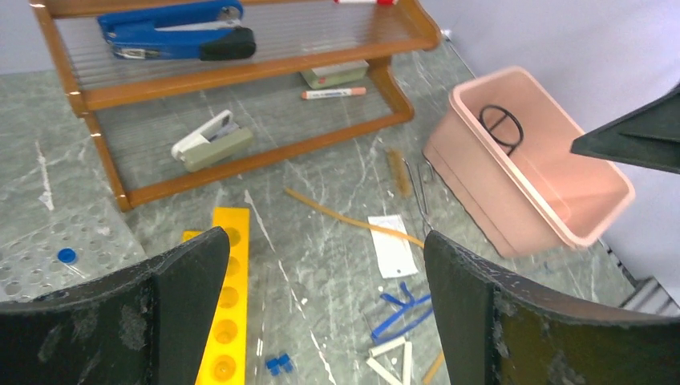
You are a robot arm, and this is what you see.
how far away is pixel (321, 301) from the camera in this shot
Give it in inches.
18.1 inches.
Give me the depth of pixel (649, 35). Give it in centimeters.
57.7 centimeters.
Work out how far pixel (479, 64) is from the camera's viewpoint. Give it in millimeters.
850 millimeters.
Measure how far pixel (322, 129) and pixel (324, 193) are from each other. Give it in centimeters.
12.3 centimeters.
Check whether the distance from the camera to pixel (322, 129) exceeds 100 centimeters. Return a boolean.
False
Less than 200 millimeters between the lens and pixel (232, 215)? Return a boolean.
False
